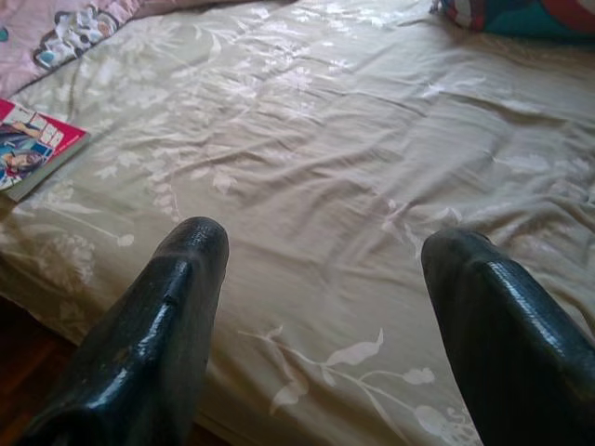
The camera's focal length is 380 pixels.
<question>What is the distance between the camera and the point at (93,81)?</question>
<answer>about 69.9 centimetres</answer>
<question>Tell me if the point at (112,56) is nearer to the camera than 50 centimetres. Reply YES or NO.</question>
<answer>NO</answer>
<question>Figure out the depth difference between the point at (417,30) and the closer point at (273,133)</question>
<answer>about 24.0 centimetres</answer>
